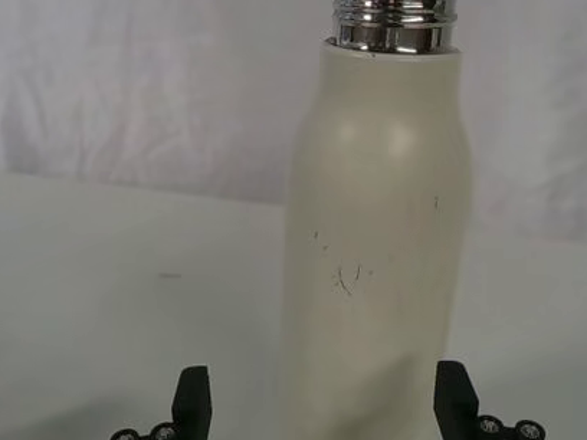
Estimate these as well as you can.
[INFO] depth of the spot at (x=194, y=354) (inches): 15
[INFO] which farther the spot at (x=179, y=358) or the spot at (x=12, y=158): spot at (x=12, y=158)
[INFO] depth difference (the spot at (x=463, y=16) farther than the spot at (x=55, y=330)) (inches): 5
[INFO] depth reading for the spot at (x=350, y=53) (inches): 7
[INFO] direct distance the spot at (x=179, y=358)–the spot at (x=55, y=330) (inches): 4
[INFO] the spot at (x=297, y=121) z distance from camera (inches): 24
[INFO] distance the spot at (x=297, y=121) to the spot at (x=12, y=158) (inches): 15
